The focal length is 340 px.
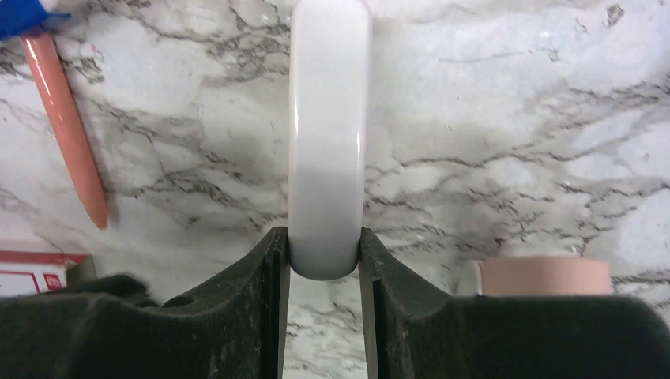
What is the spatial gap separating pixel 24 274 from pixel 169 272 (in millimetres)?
73

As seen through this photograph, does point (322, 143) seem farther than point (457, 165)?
No

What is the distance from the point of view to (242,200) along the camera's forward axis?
0.174 m

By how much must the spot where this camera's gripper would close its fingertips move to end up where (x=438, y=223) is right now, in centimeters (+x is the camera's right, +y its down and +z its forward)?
(5.5, -0.3, 2.1)

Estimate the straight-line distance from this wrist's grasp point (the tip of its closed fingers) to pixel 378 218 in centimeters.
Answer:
3.5

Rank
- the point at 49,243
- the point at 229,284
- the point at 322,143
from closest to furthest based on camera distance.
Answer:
1. the point at 229,284
2. the point at 322,143
3. the point at 49,243

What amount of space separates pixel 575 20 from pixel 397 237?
0.394 feet

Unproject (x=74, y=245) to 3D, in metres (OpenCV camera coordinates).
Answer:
(-0.147, 0.030, 0.190)

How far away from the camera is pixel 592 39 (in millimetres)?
140

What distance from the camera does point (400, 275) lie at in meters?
0.091

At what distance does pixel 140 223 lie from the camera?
0.600 feet

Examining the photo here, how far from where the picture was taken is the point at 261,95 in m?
0.158

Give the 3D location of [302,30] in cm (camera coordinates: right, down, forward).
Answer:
(-1.1, -5.2, 11.1)

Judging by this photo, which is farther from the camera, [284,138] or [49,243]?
[49,243]

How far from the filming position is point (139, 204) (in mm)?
180

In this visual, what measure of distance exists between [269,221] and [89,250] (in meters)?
0.107

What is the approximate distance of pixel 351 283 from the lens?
184mm

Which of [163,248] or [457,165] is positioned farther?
[163,248]

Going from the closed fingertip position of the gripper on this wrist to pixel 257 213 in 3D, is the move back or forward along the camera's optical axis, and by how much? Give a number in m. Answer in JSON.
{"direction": "forward", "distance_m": 0.027}

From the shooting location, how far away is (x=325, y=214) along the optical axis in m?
0.124

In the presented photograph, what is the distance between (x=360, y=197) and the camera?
0.125m

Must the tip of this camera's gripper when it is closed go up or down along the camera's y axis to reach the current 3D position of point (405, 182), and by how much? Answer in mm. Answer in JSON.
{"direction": "up", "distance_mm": 23}

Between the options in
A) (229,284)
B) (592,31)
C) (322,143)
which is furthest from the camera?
(592,31)

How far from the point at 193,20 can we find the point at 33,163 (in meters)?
0.116

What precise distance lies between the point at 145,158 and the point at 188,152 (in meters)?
0.023

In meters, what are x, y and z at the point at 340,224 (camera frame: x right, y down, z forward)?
(0.001, 0.012, 0.125)
